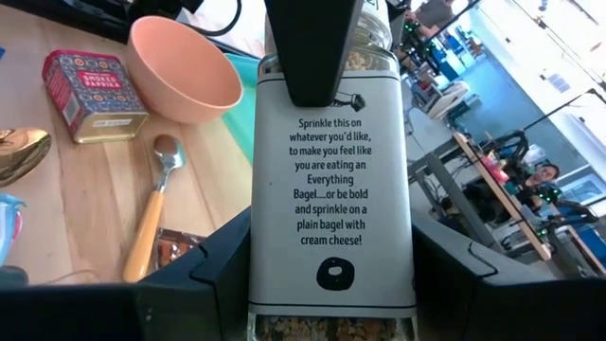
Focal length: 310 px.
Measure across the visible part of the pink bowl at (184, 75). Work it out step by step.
True size ≈ 14.3 cm
Edges: (135, 21), (216, 116)
Apparent size = √((216 - 135)² + (116 - 21)²) = 125 px
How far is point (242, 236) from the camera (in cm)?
7.9
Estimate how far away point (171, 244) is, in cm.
31.1
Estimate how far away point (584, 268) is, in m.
2.83
